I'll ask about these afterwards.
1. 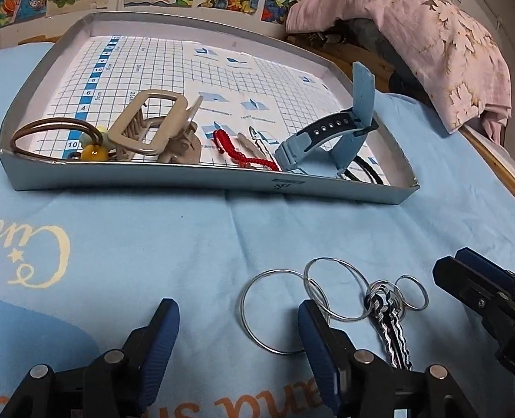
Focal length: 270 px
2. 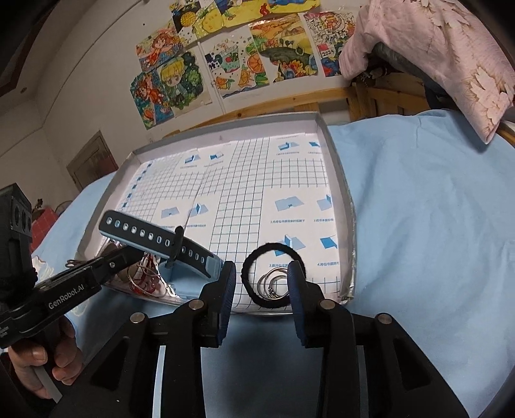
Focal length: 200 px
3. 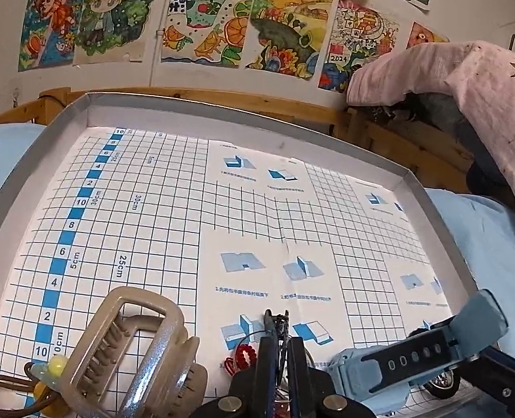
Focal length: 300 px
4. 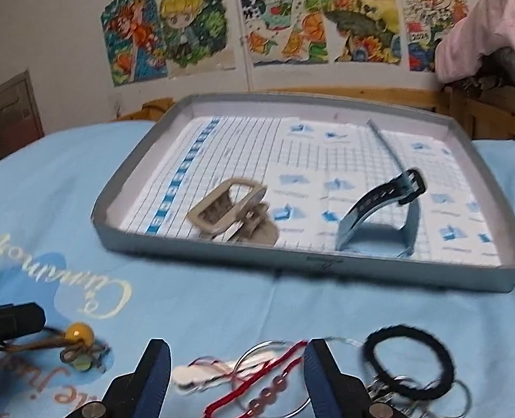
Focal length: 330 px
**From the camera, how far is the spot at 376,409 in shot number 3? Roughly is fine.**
12 cm

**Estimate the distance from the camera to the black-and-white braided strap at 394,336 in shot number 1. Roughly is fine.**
12 cm

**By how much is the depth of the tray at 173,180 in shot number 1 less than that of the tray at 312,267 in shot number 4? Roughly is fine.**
7 cm

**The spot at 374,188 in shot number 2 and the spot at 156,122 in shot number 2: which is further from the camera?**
The spot at 156,122 in shot number 2

